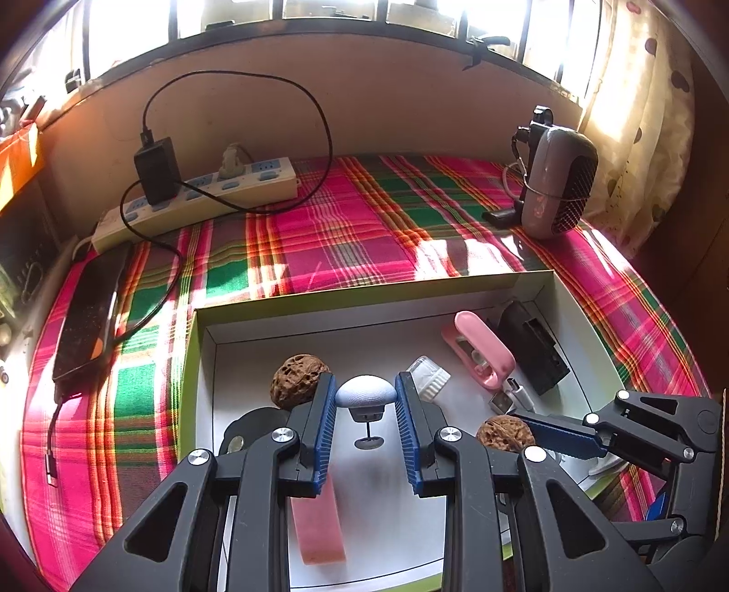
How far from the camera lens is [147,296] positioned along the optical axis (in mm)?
181

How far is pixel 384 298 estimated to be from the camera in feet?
0.521

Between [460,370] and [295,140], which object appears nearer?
[460,370]

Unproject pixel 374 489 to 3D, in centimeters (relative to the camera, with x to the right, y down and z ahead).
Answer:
(0.5, 8.7, 11.5)

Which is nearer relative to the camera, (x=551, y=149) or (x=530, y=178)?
(x=551, y=149)

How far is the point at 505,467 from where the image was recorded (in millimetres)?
65

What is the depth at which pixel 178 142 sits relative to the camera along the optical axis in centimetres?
26.3

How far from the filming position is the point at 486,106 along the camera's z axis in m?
0.357

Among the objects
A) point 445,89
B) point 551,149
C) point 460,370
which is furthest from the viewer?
point 445,89

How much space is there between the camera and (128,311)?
0.170 meters

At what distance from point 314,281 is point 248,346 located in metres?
0.066

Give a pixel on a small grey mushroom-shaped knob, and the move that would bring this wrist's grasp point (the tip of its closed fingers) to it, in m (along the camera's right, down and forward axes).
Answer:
(365, 392), offset (0.001, -0.002, -0.025)

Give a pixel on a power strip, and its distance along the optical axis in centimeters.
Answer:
(200, 200), 23.3 centimeters

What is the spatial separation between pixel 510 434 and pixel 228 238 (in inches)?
10.18

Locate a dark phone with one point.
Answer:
(91, 310)

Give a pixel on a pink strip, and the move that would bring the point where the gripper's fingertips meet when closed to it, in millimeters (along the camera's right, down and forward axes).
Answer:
[318, 528], offset (-18, 50, -47)

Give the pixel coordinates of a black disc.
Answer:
(248, 432)

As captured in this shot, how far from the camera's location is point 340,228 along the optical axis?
243 millimetres

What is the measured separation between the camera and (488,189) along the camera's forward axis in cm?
34.4

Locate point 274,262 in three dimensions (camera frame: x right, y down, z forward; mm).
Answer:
(-70, -37, 209)

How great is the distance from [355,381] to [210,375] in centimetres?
8.6

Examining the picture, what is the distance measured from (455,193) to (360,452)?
1.026ft
